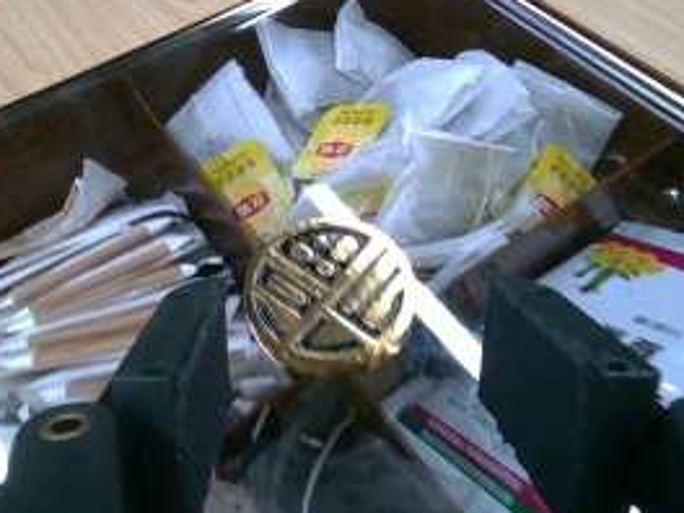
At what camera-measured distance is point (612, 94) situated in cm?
18.5

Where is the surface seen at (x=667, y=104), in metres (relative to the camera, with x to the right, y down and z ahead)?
(0.095, -0.044, 0.173)

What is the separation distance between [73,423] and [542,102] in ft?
0.56

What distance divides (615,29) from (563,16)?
12.1 cm

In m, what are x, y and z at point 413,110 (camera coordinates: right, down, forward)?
(0.022, -0.045, 0.178)

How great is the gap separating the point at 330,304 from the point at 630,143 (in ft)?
0.43

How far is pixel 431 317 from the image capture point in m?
0.15

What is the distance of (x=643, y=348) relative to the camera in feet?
0.45

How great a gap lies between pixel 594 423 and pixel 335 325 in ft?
0.15

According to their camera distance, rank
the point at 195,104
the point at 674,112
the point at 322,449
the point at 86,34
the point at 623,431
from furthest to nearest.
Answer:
the point at 86,34 → the point at 195,104 → the point at 674,112 → the point at 322,449 → the point at 623,431

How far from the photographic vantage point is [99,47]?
0.952ft

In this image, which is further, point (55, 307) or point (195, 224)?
point (195, 224)

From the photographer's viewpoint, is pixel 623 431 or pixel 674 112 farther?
pixel 674 112

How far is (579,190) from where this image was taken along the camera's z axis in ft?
0.62

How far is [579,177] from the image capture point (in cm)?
19.0

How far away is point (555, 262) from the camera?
18.1 centimetres

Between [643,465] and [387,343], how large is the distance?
0.141 ft

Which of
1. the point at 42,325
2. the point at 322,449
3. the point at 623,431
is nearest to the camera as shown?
the point at 623,431

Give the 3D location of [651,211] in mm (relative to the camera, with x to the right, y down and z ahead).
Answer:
(99, -14, 187)

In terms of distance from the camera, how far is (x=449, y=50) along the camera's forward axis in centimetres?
22.6

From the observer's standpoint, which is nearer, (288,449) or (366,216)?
(288,449)

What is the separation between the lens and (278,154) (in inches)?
7.33

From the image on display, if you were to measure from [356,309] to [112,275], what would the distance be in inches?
3.51
